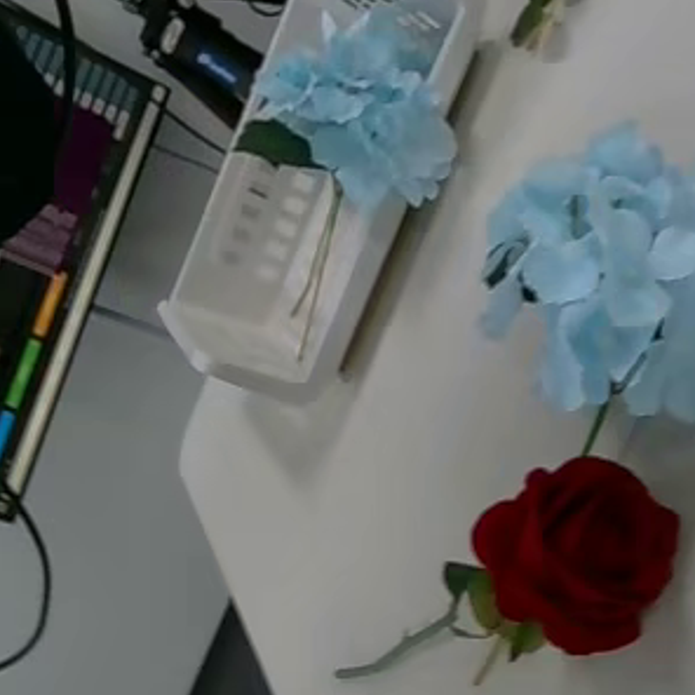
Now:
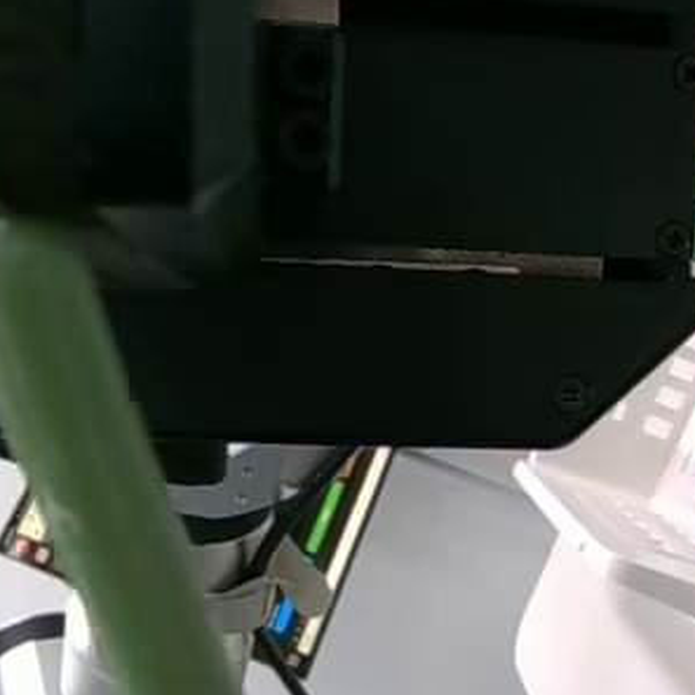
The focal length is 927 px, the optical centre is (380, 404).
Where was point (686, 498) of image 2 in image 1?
[283, 323]
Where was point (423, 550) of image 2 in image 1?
[122, 405]
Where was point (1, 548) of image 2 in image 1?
out of view
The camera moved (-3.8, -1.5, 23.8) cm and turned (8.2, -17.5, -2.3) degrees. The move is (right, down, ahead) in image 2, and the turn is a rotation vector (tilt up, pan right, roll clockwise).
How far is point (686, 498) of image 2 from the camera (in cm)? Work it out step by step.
In image 1: (283, 323)
Lens distortion: small
Corrected for the turn = (283, 323) rotated by (-8.2, 17.5, 2.3) degrees = (570, 459)
Parallax in x = 570 − 686 = -116 px
Pixels from centre = 570 − 380 = 190 px
Depth = (focal length × move right − pixels from centre × move ahead) / parallax = (927 × (-3.8) − 190 × 23.8) / (-116) = (-3522.6 − 4522) / (-116) = -8044.6 / (-116) = 69.4 cm
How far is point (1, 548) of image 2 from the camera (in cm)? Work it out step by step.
In image 1: out of view, so can't triangulate
Depth ≈ 175.6 cm
